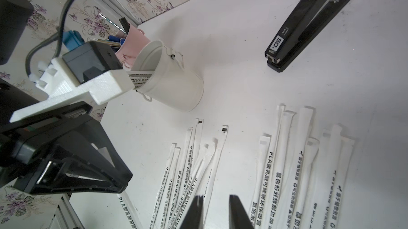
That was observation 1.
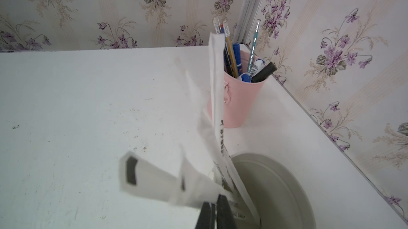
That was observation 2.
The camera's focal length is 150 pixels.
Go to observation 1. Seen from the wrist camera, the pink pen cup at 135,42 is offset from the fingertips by 19.8cm to the left.
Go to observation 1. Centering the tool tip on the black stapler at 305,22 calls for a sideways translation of 12.7cm to the right.
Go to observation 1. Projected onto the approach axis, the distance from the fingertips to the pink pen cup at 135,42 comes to 35.7cm.
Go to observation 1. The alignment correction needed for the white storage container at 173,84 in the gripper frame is 7.3cm to the left and 1.7cm up.
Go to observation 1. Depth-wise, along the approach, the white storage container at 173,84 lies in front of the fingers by 20.2cm.
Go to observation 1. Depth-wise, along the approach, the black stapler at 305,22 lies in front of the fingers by 18.1cm.
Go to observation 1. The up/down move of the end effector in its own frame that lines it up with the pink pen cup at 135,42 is 7.6cm up.
